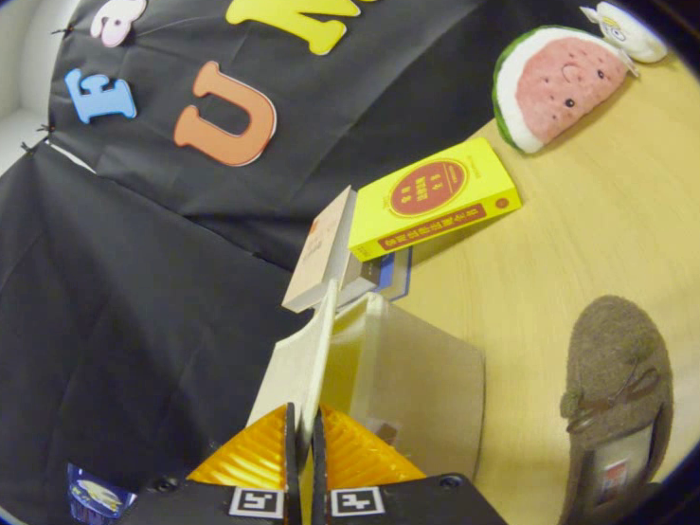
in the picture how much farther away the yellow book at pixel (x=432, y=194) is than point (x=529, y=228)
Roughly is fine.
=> Around 10cm deeper.
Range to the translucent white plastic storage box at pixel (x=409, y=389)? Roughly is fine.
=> The depth is 19cm.
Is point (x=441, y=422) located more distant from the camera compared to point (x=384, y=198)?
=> Nope.
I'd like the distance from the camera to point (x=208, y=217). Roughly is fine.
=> Maybe 99cm.
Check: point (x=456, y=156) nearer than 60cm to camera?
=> Yep.
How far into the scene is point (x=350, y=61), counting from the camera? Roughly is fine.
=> Roughly 55cm.
